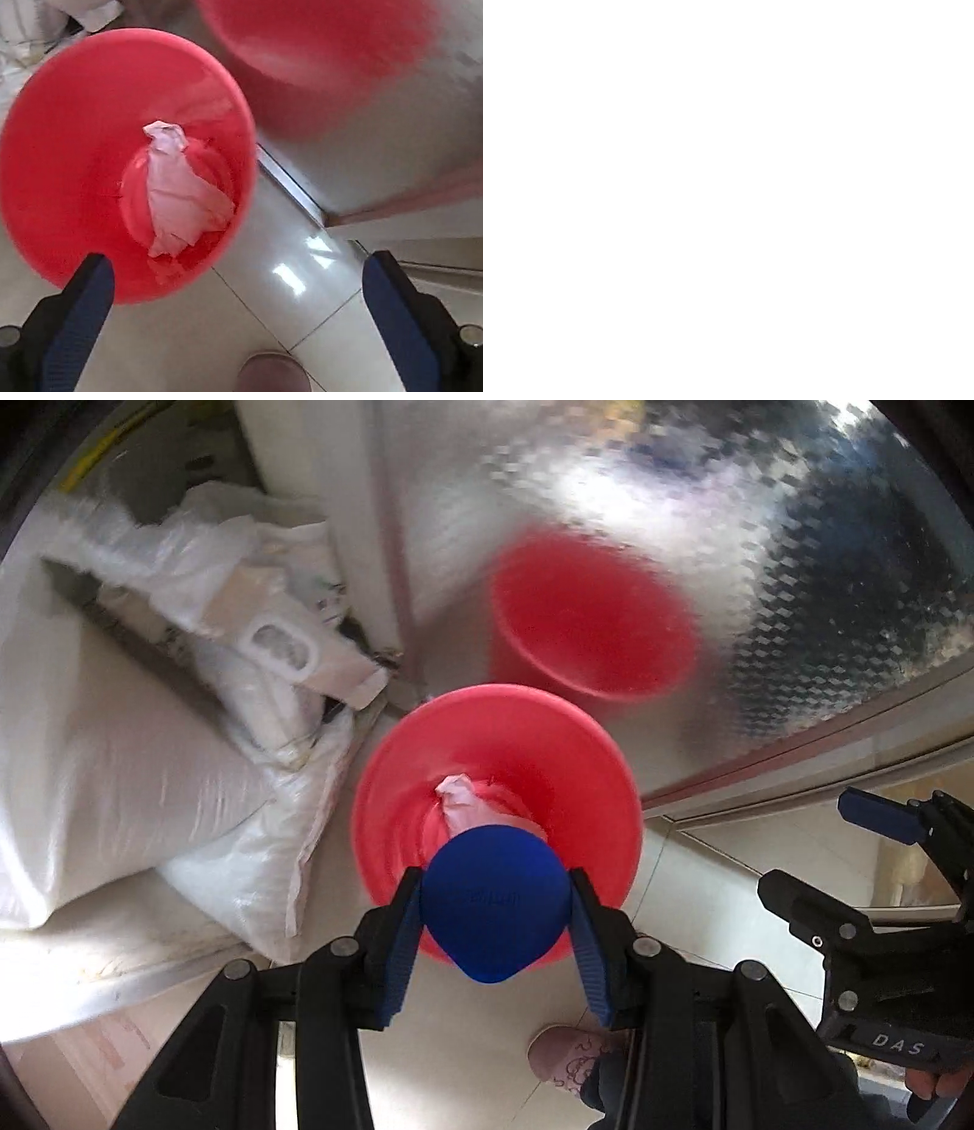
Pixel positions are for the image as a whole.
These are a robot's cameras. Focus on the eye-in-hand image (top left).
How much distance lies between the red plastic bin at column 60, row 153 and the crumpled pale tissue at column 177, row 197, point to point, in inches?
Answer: 5.7 in
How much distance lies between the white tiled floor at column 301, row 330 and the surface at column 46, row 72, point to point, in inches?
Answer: 16.6 in
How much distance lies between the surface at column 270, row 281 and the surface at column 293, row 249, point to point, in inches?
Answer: 2.0 in
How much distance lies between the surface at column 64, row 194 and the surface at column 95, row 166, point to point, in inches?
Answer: 2.1 in
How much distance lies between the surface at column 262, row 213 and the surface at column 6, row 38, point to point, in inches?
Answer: 14.6 in
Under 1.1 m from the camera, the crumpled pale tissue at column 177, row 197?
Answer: yes
